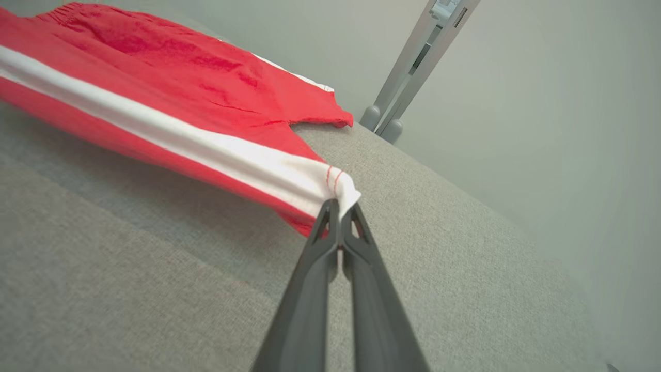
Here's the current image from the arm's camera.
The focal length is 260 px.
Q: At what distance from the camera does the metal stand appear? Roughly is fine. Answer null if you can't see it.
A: About 57 cm
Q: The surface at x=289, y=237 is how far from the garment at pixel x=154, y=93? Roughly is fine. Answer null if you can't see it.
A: About 16 cm
